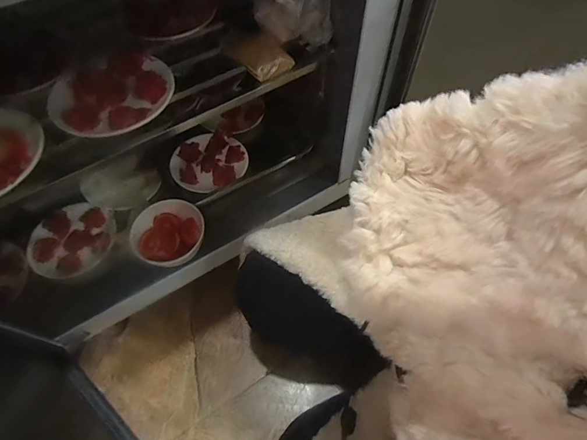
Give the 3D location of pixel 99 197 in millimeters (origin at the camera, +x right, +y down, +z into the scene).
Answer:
(-427, -49, 778)

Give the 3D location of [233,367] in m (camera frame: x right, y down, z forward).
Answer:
(-0.135, 0.335, 0.800)

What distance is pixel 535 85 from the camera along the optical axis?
101 millimetres

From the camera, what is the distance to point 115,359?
2.691ft

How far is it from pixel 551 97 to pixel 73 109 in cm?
56.2

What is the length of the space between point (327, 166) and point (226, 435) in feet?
2.049

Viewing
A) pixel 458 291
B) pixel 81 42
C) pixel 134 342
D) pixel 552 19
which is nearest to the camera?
pixel 458 291

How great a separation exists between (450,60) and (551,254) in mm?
585

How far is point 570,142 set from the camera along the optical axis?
8.9cm

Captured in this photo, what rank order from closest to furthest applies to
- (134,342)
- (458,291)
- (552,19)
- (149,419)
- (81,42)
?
(458,291) → (552,19) → (81,42) → (149,419) → (134,342)

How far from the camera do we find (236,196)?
0.789 metres

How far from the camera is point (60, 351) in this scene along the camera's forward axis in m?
0.590

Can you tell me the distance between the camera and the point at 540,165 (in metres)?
0.096

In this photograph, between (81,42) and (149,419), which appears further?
(149,419)

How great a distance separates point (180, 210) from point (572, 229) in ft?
2.214

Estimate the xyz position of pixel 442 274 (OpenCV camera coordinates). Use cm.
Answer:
(5.2, 1.9, 12.3)

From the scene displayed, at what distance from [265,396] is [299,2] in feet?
2.448

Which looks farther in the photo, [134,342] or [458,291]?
[134,342]

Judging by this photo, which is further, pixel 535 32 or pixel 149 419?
pixel 149 419

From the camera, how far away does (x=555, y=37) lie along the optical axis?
1.590 feet

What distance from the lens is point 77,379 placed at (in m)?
0.584

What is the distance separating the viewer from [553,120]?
94 millimetres

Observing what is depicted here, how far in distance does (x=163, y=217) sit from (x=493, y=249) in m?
0.672
